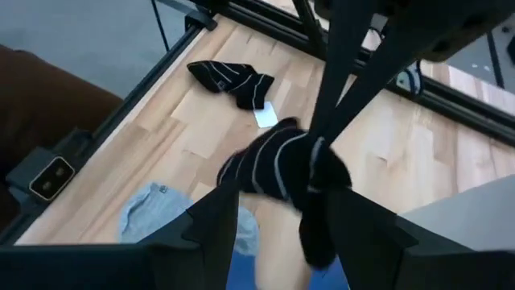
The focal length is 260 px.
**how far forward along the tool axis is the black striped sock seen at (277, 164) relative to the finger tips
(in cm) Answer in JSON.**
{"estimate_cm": 0.9}

